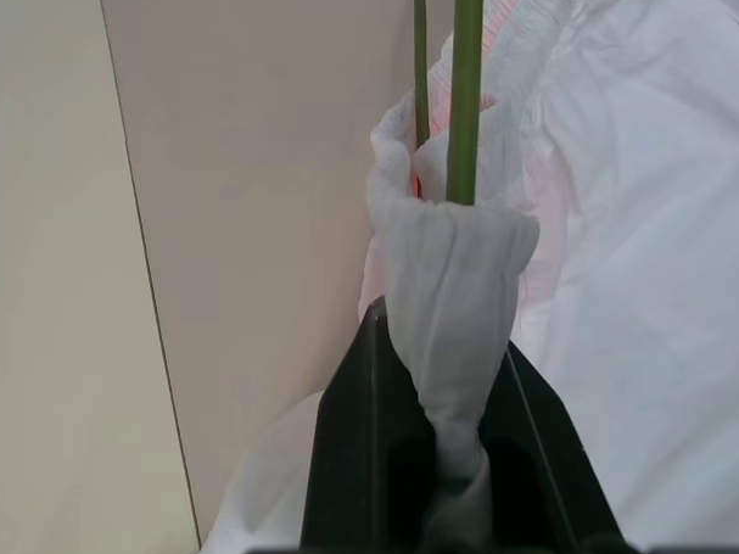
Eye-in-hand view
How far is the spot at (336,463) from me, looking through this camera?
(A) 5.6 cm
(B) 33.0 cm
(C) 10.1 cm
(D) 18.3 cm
(A)
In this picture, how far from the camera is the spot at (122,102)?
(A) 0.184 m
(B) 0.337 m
(B)
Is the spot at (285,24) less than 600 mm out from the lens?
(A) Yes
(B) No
(A)
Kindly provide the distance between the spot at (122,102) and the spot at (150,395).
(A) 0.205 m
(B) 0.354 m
(A)
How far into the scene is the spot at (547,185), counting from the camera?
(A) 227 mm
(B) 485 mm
(A)
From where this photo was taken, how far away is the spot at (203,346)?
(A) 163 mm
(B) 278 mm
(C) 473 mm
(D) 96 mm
(B)
